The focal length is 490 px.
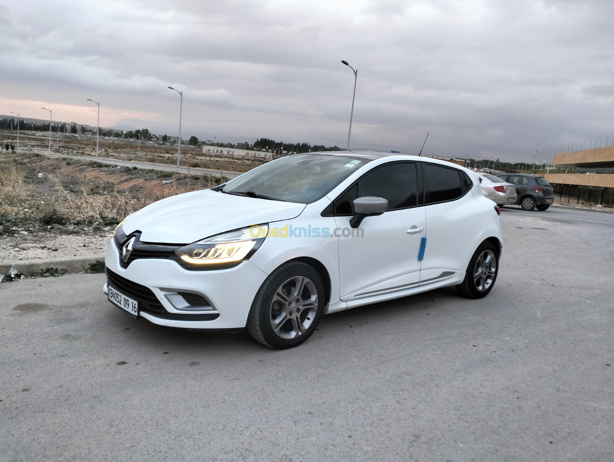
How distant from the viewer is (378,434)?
2959 mm

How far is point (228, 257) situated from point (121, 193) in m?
18.8

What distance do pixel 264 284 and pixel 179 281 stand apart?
64cm

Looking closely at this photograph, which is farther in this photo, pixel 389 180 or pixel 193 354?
pixel 389 180

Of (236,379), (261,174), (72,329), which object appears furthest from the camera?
(261,174)

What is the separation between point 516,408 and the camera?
11.1ft

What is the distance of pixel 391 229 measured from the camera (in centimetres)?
472

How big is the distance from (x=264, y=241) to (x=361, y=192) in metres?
1.23

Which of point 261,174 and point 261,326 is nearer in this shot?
point 261,326

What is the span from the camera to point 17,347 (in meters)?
3.84

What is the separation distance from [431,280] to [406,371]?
5.47 feet

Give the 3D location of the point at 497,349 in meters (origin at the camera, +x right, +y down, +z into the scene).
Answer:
(1.72, 1.07, 4.45)

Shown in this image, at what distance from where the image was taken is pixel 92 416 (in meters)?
2.96

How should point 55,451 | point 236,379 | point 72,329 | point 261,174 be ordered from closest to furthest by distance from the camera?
1. point 55,451
2. point 236,379
3. point 72,329
4. point 261,174

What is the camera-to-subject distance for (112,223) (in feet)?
28.5

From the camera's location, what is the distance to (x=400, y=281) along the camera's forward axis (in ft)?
16.2

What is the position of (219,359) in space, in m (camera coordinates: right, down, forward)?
(-0.69, 1.01, 3.89)

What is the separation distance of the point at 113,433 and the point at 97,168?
36.5m

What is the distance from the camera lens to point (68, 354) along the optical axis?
12.4 feet

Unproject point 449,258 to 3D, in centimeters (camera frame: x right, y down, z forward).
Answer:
(159, 30, 549)

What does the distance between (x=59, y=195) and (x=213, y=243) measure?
23.2 feet

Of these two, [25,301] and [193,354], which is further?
[25,301]

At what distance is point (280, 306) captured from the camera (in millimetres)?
4016
